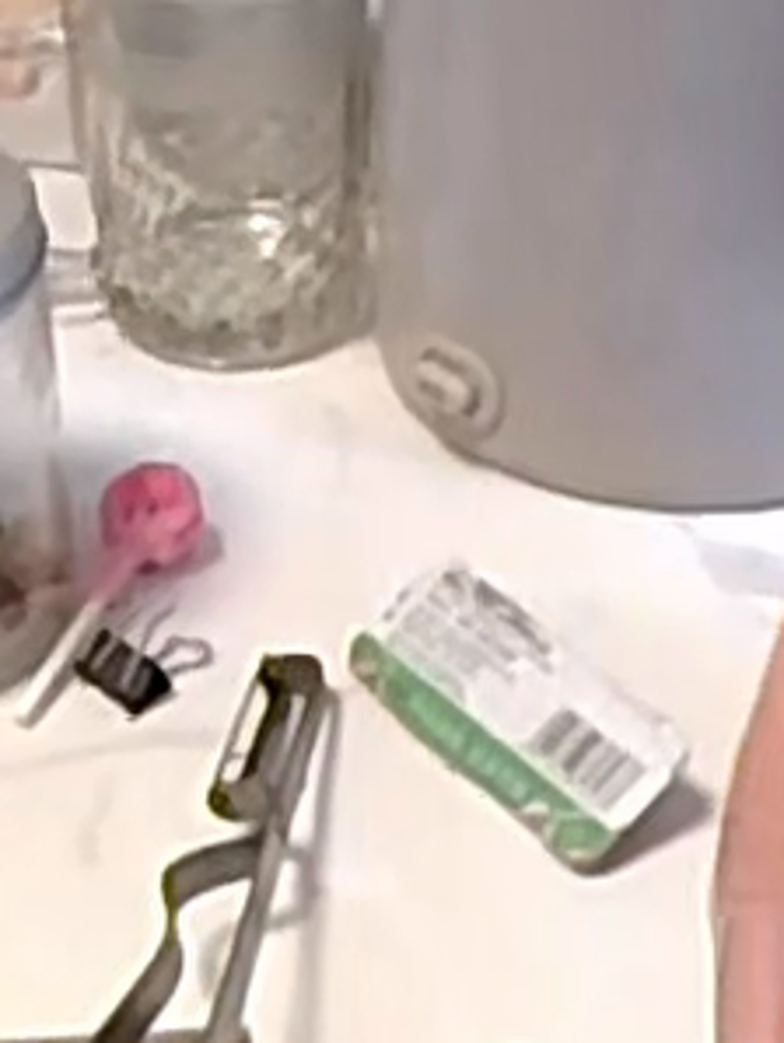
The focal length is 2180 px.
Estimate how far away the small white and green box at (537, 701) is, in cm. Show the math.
Opposite edges: (387, 603), (646, 822)
Actual size ~ 7.0 cm
Size in the image = sqrt((646 - 387)**2 + (822 - 603)**2) = 339 px
Depth = focal length * actual size / size in the image = 2180 * 7.0 / 339 = 45.0 cm
